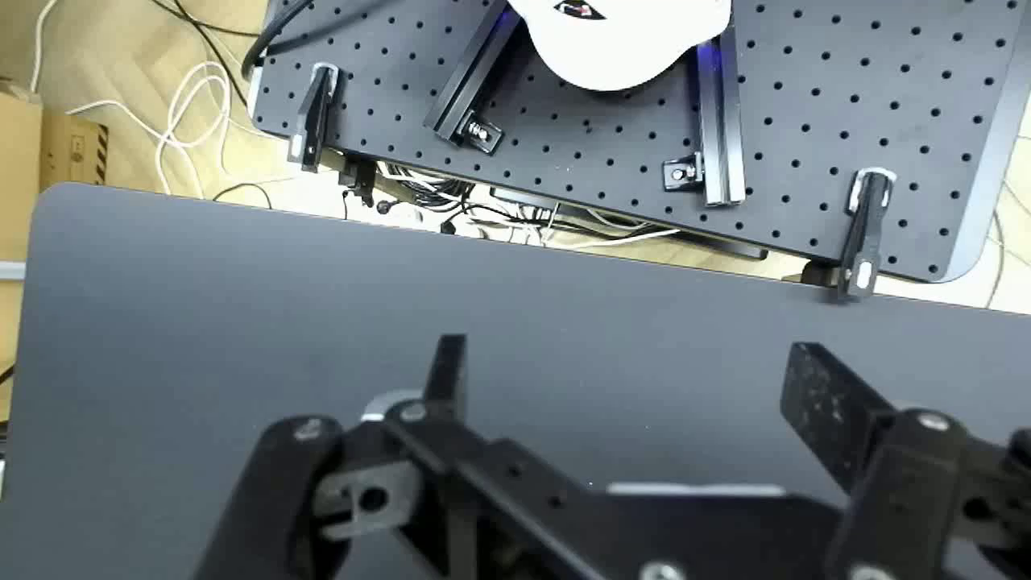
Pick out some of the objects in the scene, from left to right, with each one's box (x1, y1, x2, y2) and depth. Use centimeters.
1. cardboard box: [0, 87, 109, 420], 162.2 cm
2. black perforated metal board: [252, 0, 1031, 280], 48.2 cm
3. black clamp: [288, 63, 339, 172], 60.5 cm
4. black clamp: [662, 151, 705, 192], 52.6 cm
5. black clamp: [838, 168, 897, 300], 47.9 cm

